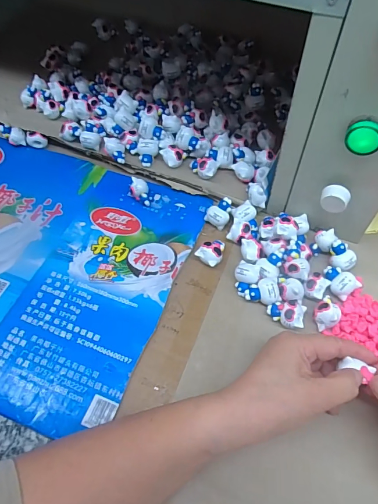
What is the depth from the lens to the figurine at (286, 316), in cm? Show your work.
Edges: (266, 311), (305, 311)
Physical span parallel to the image plane ~ 3.8 cm
Span in the image = 305 - 266 = 39 px
Focal length ~ 360 px
Depth = focal length * physical span / span in the image = 360 * 3.8 / 39 = 35.1 cm
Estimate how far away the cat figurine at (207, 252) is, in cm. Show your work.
Edges: (194, 253), (222, 253)
Physical span parallel to the image plane ~ 3.1 cm
Span in the image = 222 - 194 = 28 px
Depth = focal length * physical span / span in the image = 360 * 3.1 / 28 = 39.9 cm
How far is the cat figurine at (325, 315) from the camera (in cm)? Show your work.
Edges: (321, 301), (332, 327)
Physical span parallel to the image plane ~ 2.7 cm
Span in the image = sqrt((332 - 321)**2 + (327 - 301)**2) = 28 px
Depth = focal length * physical span / span in the image = 360 * 2.7 / 28 = 34.7 cm
